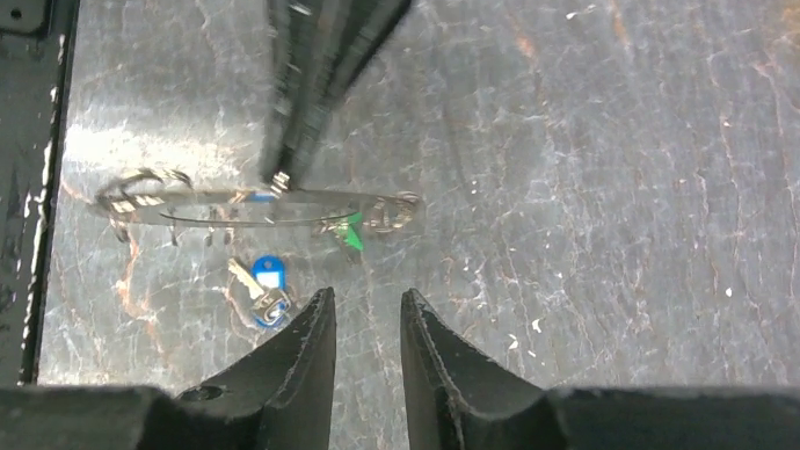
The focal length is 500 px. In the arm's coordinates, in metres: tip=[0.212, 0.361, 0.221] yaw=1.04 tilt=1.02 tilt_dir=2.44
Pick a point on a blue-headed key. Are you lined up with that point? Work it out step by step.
Blue-headed key: pixel (268, 280)
Spot straight below the gripper: (289, 295)
Offset right in the image ≈ -0.016 m
Offset up in the image ≈ 0.011 m
Image right, in the arm's axes = (cos(yaw), sin(yaw)) = (cos(1.04), sin(1.04)) = (0.506, 0.862)
Image up, in the arm's axes = (-sin(yaw), cos(yaw)) = (-0.862, 0.506)
Move = offset right · image right + offset up · image up = -0.016 · (0.506, 0.862) + 0.011 · (-0.862, 0.506) = (-0.018, -0.008) m
Goal = tip + move = (0.212, 0.361) + (-0.018, -0.008) = (0.194, 0.353) m
Distance to move = √((-0.018)² + (-0.008)²) = 0.01970 m
Lined up (within 0.02 m)? 0.01970 < 0.02, so yes
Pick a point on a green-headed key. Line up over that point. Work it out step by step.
Green-headed key: pixel (353, 237)
Spot straight below the gripper: (289, 295)
Offset right in the image ≈ 0.045 m
Offset up in the image ≈ 0.042 m
Image right, in the arm's axes = (cos(yaw), sin(yaw)) = (cos(1.04), sin(1.04)) = (0.506, 0.862)
Image up, in the arm's axes = (-sin(yaw), cos(yaw)) = (-0.862, 0.506)
Move = offset right · image right + offset up · image up = 0.045 · (0.506, 0.862) + 0.042 · (-0.862, 0.506) = (-0.013, 0.060) m
Goal = tip + move = (0.212, 0.361) + (-0.013, 0.060) = (0.199, 0.421) m
Distance to move = √((-0.013)² + 0.060²) = 0.061 m
Lined up to begin with (within 0.02 m)? 0.061 ≥ 0.02, so no
